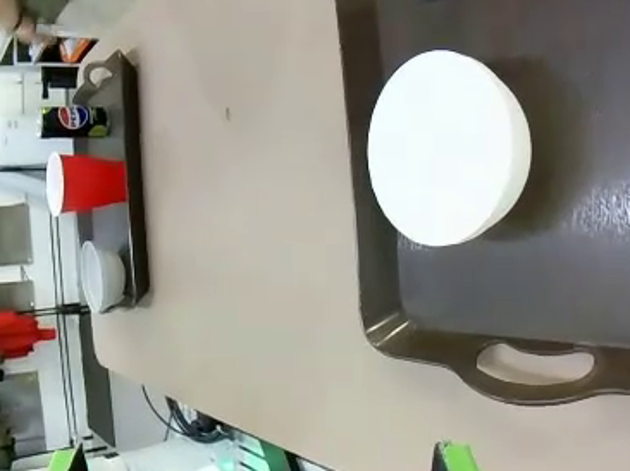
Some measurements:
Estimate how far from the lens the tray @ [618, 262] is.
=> Roughly 301 mm
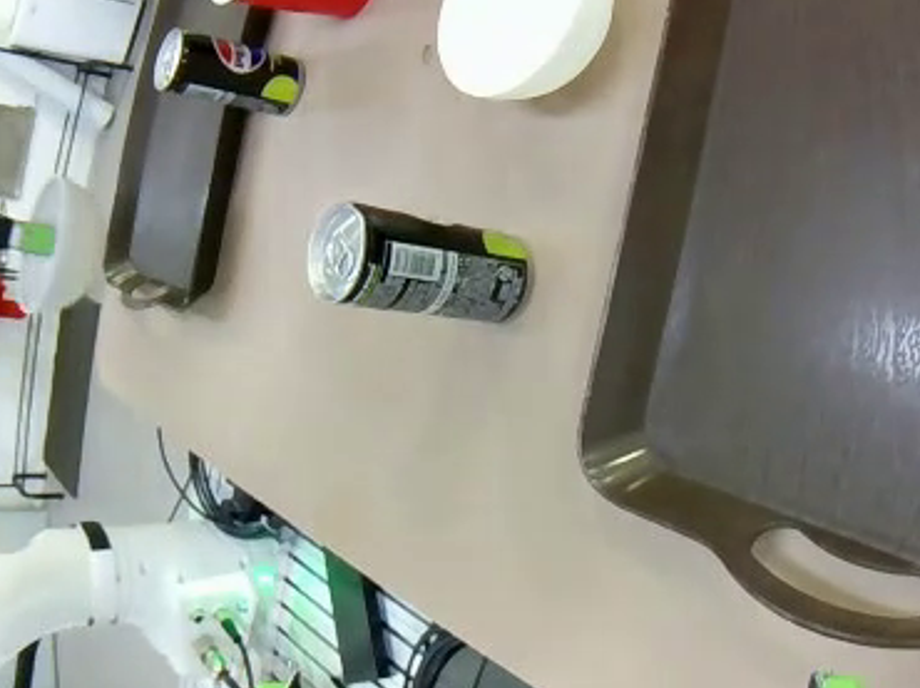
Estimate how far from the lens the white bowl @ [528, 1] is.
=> Roughly 436 mm
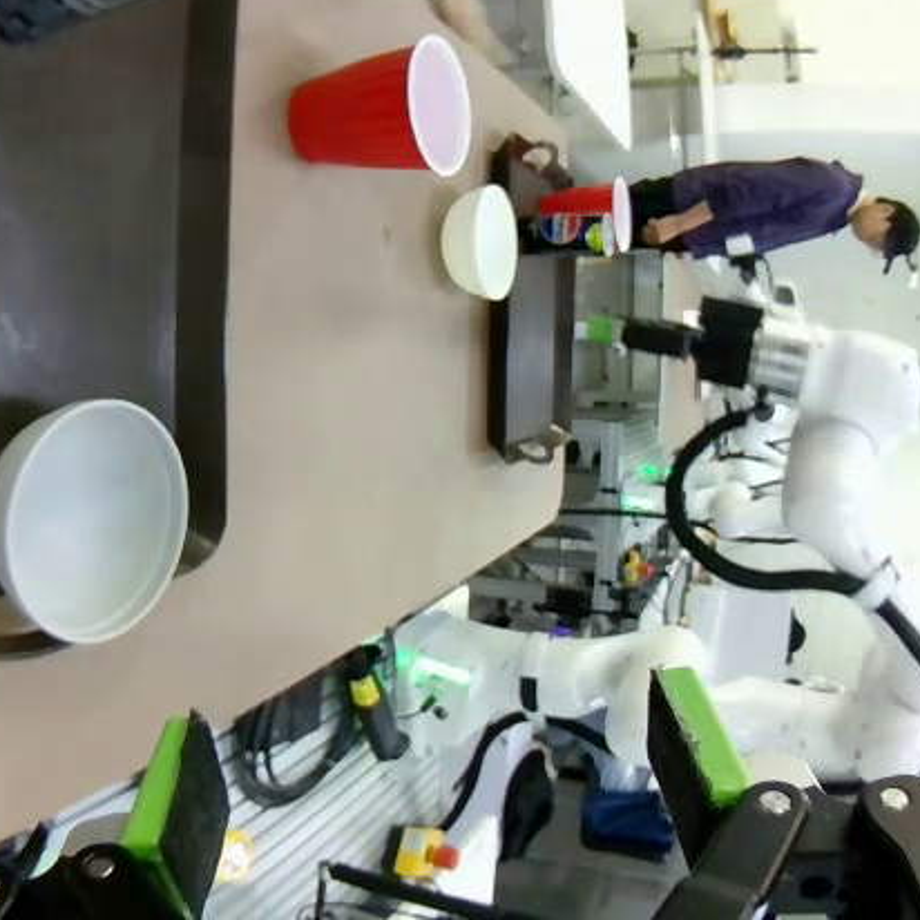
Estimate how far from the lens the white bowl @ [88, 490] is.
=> Roughly 405 mm
